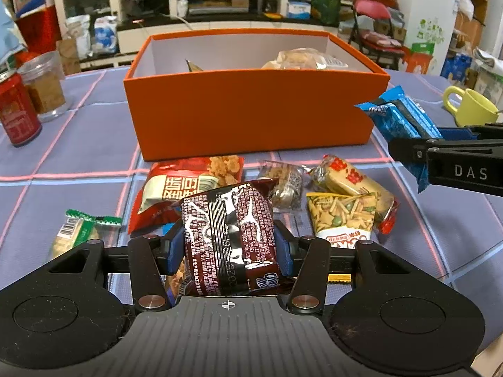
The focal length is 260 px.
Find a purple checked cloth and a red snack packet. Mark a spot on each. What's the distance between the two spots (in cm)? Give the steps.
Purple checked cloth: at (9, 197), depth: about 24.3 cm
Red snack packet: at (172, 180), depth: about 22.4 cm
Difference in the image plane: about 23.7 cm
Depth difference = 24.3 - 22.4 = 1.9 cm
Straight-line distance = sqrt(difference in the image plane^2 + depth difference^2) = sqrt(23.7^2 + 1.9^2) = 23.8 cm
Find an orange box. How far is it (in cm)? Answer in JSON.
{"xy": [236, 106], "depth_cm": 25.4}
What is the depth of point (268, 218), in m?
0.14
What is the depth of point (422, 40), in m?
1.40
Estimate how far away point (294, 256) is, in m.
0.10
